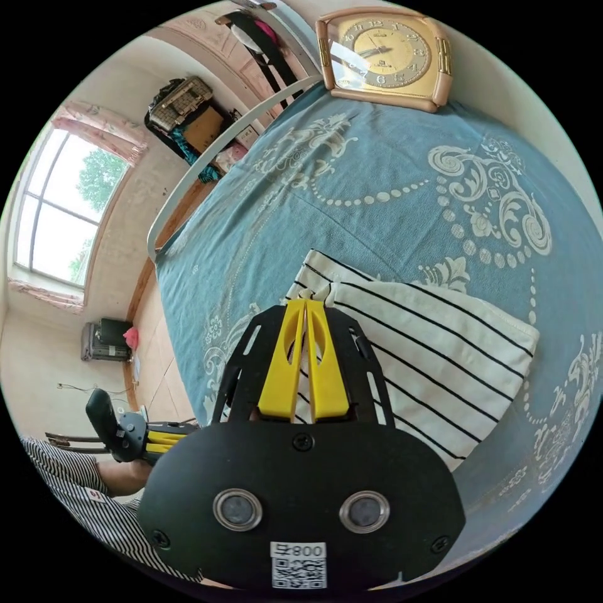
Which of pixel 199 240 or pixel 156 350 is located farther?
pixel 156 350

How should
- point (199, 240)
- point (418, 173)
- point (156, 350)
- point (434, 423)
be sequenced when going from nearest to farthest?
point (434, 423), point (418, 173), point (199, 240), point (156, 350)

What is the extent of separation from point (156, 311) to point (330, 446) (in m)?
3.175

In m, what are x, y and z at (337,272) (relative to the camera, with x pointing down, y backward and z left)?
(-0.049, -0.244, -0.046)

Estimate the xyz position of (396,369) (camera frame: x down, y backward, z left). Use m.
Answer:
(0.077, -0.190, -0.111)

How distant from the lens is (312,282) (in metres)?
0.258

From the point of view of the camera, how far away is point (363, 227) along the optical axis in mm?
258

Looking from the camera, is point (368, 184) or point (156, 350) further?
point (156, 350)

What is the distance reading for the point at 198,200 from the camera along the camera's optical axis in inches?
82.53

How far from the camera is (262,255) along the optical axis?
0.339 metres

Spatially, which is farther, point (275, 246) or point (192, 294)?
point (192, 294)

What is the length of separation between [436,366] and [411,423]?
0.254 ft

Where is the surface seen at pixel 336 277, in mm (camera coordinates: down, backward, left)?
(-40, -242, -45)

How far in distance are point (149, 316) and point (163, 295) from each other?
9.159 ft

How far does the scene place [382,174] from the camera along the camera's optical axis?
255mm

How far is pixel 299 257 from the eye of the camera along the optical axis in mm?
300

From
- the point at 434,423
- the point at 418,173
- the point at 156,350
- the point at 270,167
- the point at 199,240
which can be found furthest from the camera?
the point at 156,350

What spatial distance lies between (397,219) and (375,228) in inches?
1.54

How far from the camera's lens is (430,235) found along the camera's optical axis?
0.207m

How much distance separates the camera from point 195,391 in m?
0.353

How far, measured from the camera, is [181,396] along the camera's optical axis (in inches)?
60.28

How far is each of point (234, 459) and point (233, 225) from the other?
0.474 metres

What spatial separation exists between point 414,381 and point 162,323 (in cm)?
277.1
